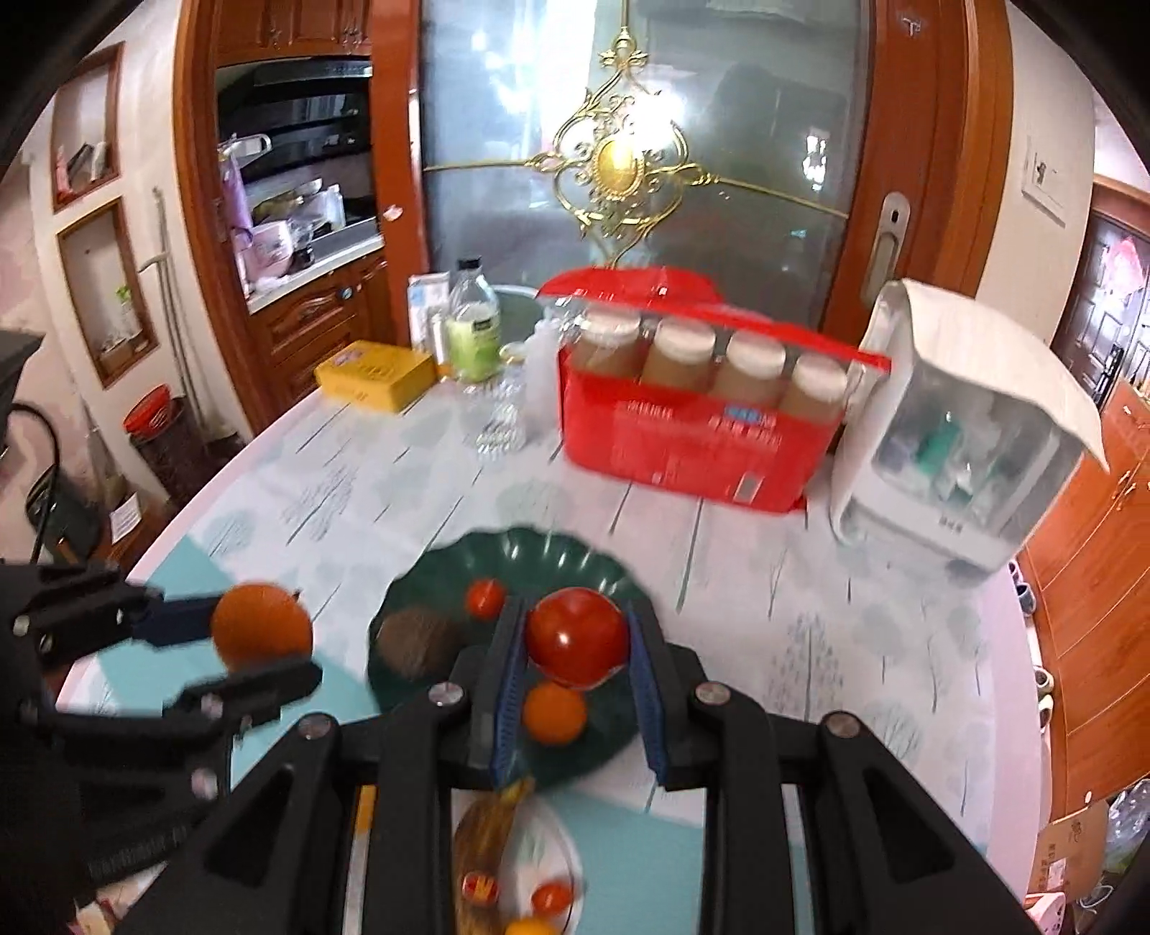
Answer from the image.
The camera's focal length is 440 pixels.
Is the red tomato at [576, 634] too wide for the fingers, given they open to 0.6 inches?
Yep.
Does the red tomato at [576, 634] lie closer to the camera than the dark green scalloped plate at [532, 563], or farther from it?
Closer.
